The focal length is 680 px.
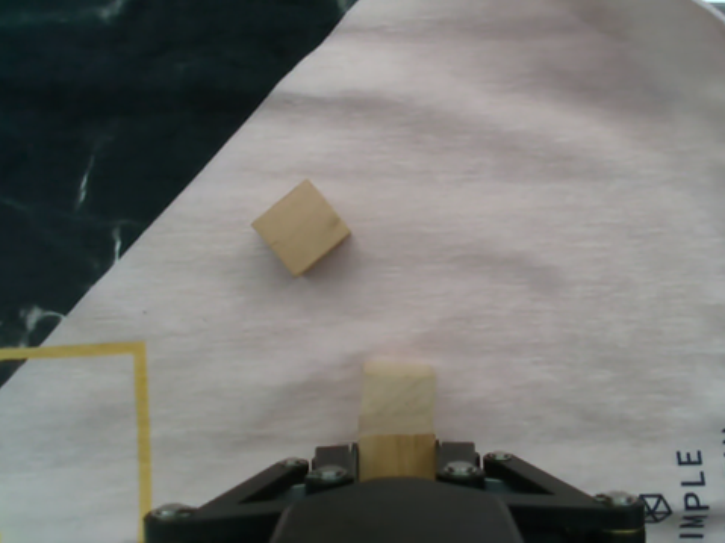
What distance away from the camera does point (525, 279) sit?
0.310m

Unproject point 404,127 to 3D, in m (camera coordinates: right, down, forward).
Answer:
(0.019, -0.065, 0.310)

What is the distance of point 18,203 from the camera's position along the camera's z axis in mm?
313

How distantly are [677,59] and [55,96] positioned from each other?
0.277m

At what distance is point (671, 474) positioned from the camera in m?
0.308

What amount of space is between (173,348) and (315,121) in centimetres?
12.0

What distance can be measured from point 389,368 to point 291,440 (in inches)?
2.25

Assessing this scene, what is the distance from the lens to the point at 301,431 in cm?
31.2

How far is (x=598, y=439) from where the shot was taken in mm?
310

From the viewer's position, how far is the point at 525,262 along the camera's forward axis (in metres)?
0.310

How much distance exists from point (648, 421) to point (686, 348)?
0.038 metres

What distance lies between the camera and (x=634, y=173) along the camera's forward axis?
0.308 m

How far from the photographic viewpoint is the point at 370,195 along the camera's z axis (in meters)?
0.311

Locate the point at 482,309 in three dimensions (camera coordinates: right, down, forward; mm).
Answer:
(55, 17, 311)

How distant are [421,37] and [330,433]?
185 mm

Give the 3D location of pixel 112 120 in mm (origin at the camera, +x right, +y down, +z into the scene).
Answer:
(-110, -67, 312)

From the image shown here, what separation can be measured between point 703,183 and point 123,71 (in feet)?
0.873

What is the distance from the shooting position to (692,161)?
30.5cm
